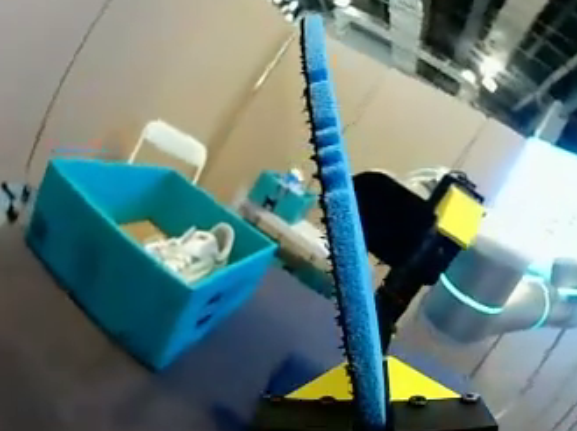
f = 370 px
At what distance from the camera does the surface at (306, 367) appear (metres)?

0.645 metres

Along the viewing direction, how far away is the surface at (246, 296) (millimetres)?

753 millimetres

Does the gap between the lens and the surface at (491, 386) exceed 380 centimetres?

no

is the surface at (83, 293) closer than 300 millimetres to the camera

no

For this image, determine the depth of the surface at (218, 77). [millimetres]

2513 millimetres

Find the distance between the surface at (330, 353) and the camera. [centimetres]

74.4 centimetres

